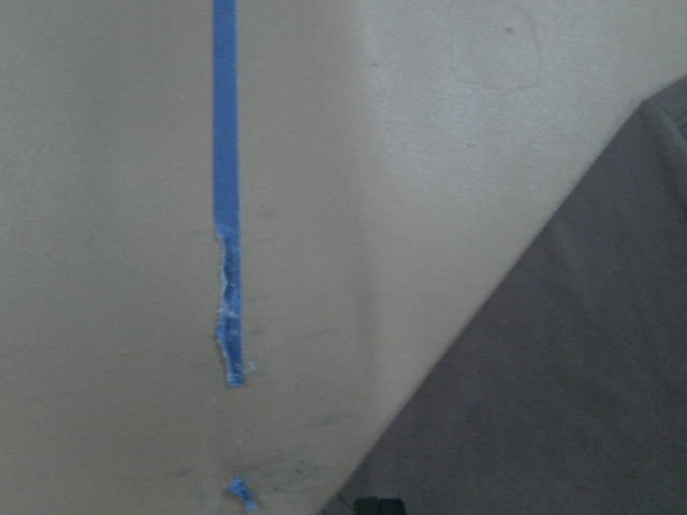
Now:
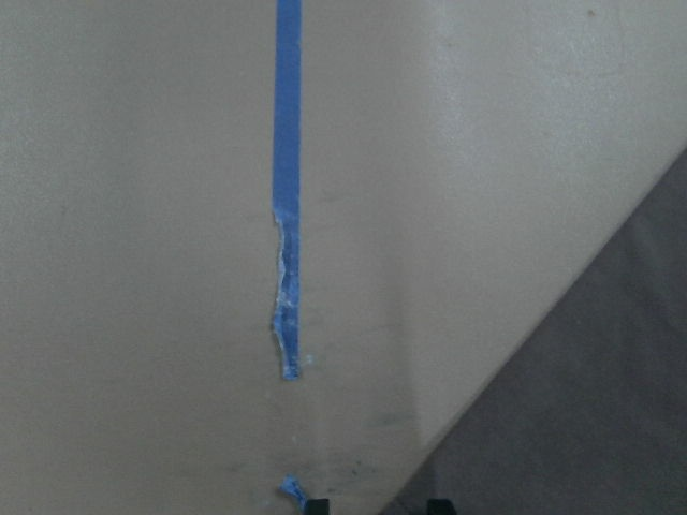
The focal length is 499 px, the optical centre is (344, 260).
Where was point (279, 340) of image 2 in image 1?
[223, 349]
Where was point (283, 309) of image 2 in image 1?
[226, 319]
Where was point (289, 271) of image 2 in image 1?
[230, 283]
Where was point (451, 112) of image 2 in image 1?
[381, 127]
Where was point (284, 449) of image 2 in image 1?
[229, 453]
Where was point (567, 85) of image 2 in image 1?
[489, 99]
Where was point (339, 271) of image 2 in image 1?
[279, 282]
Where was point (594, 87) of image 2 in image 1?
[514, 100]
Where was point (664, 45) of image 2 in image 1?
[579, 59]
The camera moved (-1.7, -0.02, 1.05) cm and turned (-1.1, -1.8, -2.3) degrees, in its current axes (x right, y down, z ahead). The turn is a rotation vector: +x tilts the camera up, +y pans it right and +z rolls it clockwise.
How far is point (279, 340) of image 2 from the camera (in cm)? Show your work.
In image 1: (223, 349)
Lens distortion: small
Corrected for the turn = (223, 349) rotated by (1.1, 1.8, 2.3) degrees = (237, 334)
Disparity in x = 237 - 279 = -42 px
Pixels from centre = 237 - 344 = -107 px
Depth = (focal length * move right - pixels from centre * move ahead) / disparity = (499 * (-1.7) - (-107) * 1.05) / (-42) = (-848.3 - (-112.35)) / (-42) = -735.95 / (-42) = 17.5 cm
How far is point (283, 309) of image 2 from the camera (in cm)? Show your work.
In image 1: (226, 319)
Lens distortion: small
Corrected for the turn = (226, 319) rotated by (1.1, 1.8, 2.3) degrees = (241, 305)
Disparity in x = 241 - 283 = -42 px
Pixels from centre = 241 - 344 = -103 px
Depth = (focal length * move right - pixels from centre * move ahead) / disparity = (499 * (-1.7) - (-103) * 1.05) / (-42) = (-848.3 - (-108.15)) / (-42) = -740.15 / (-42) = 17.6 cm
